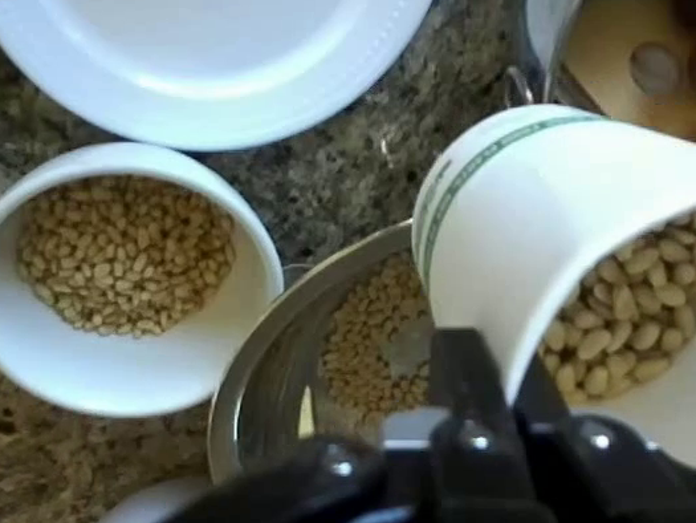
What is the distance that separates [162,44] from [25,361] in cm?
14.8

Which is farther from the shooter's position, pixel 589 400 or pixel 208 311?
pixel 208 311

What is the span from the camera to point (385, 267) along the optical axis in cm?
47.6

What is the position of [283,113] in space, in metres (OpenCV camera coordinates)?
(-0.028, -0.063, 0.419)

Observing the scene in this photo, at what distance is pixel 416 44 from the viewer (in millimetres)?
422

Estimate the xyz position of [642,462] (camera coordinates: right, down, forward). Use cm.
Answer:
(3.7, 2.5, 12.4)

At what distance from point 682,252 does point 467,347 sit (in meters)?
0.091

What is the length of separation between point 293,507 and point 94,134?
340 mm

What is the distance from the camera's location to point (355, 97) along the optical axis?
418 millimetres

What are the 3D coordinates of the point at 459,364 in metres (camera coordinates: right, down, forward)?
(0.017, 0.016, 0.153)

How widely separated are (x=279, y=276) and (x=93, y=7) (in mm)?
131

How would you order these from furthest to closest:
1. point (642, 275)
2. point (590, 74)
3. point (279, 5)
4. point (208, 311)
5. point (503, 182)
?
point (208, 311) > point (279, 5) > point (590, 74) > point (642, 275) > point (503, 182)

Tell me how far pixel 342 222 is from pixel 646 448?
34.4cm

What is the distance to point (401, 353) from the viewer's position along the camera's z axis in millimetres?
508

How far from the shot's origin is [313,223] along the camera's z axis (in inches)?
18.29

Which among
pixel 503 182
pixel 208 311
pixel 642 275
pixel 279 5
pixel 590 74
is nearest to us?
pixel 503 182

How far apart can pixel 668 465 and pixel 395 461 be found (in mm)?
34

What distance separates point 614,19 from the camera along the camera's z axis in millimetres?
362

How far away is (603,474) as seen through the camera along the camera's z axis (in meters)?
0.120

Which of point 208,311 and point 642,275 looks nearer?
point 642,275

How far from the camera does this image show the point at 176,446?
20.91 inches

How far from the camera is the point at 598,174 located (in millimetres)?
172

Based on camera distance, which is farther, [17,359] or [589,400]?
[17,359]
